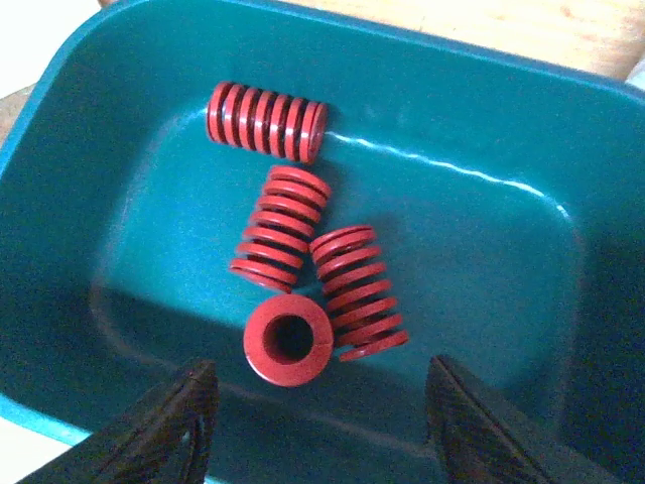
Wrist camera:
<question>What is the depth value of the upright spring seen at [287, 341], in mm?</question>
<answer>148 mm</answer>
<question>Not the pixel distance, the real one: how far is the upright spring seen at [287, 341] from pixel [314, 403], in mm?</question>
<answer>41 mm</answer>
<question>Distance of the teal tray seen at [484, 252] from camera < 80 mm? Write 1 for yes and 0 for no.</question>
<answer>0</answer>
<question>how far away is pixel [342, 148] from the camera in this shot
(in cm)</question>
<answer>19.8 cm</answer>
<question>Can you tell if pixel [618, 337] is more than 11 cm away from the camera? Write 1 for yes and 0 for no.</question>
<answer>1</answer>
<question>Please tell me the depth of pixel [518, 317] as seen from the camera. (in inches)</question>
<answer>7.0 in</answer>
